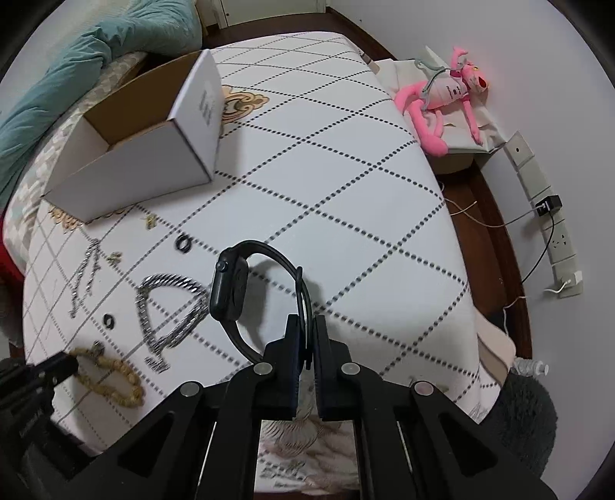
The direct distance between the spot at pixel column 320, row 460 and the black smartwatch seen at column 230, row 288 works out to 5.0 inches.
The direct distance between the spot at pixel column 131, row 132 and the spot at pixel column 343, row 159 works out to 10.1 inches.
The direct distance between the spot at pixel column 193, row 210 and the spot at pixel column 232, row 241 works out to 1.8 inches.
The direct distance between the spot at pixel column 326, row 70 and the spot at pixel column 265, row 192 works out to 7.5 inches.
